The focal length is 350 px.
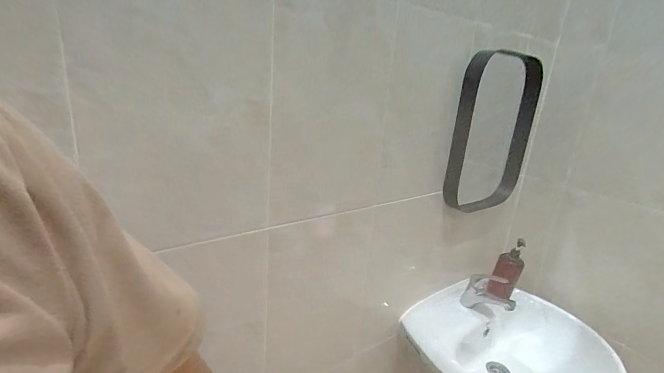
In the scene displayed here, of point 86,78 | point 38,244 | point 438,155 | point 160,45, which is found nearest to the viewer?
point 38,244

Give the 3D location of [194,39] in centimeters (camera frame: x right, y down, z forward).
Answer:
(-17.6, -18.9, 44.9)

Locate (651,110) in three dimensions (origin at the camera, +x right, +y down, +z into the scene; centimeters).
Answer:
(89.2, -21.2, 97.4)

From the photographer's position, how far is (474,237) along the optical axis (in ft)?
3.50

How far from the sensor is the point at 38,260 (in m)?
0.14

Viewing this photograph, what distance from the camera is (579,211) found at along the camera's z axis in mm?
1096

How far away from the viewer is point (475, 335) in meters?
0.96

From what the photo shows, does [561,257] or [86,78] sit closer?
[86,78]

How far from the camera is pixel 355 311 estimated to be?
85.1 centimetres

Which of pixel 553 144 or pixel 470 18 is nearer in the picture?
pixel 470 18

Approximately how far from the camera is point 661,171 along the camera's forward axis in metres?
0.97

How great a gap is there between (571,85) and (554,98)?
0.06 m

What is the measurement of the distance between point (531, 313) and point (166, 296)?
1086 millimetres

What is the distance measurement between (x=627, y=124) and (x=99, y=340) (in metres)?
1.30

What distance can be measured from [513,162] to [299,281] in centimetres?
75.3

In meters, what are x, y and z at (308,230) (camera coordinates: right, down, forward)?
(-0.046, 0.086, 0.673)

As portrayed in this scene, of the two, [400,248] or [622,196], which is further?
[622,196]

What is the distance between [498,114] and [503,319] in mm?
654

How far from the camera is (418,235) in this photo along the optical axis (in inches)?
36.70

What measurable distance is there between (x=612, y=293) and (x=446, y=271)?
19.95 inches

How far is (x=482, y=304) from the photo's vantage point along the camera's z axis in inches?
37.96

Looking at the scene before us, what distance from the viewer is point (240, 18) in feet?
1.18

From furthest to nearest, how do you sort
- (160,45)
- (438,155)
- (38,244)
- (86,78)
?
(438,155) > (160,45) > (86,78) > (38,244)
